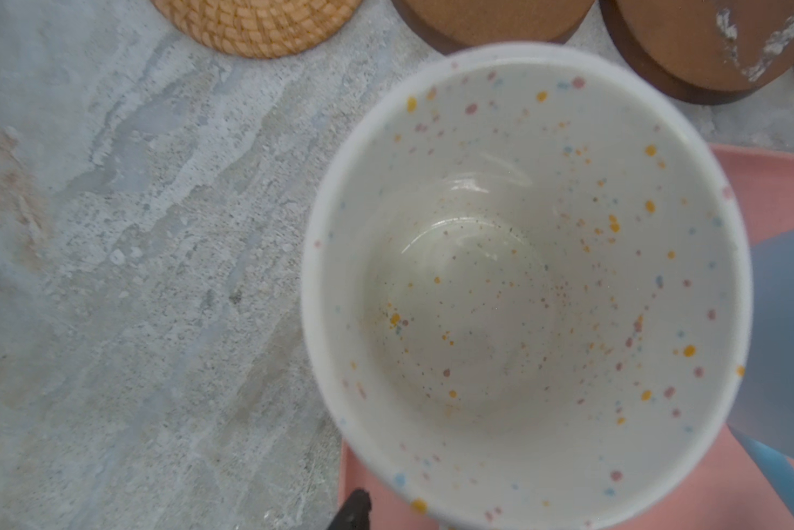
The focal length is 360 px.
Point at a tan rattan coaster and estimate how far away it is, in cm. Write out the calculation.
Pixel: (249, 12)
Edges: (161, 12), (352, 12)
Apparent span = 352 − 161 = 191 px
True span ≈ 8.0 cm
Depth = focal length × true span ÷ apparent span = 360 × 8.0 ÷ 191 = 15.1 cm
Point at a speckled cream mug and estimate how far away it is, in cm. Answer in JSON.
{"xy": [526, 266], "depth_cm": 15.7}
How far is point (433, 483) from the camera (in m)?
0.068
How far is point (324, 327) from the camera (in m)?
0.066
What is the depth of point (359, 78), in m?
0.166
